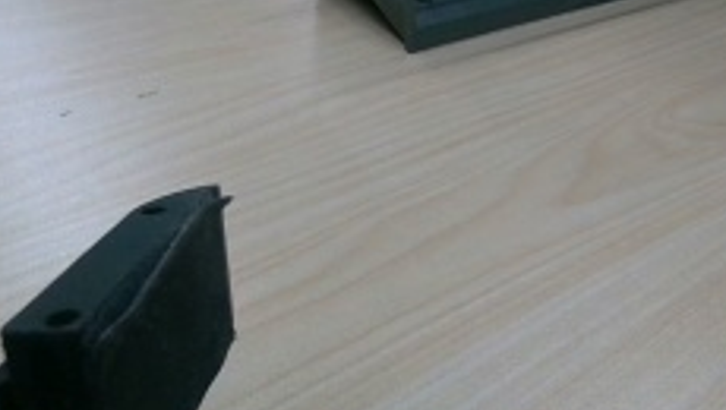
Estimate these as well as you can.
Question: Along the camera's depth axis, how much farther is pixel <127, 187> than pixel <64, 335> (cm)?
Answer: 17.6 centimeters

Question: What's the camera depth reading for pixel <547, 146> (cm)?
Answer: 26.4 centimeters

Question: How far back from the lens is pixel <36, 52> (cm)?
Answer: 32.5 centimeters

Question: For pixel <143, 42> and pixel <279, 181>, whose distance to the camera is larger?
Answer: Pixel <143, 42>

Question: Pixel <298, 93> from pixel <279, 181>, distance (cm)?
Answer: 6.4 centimeters

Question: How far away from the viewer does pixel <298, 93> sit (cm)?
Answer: 29.6 centimeters

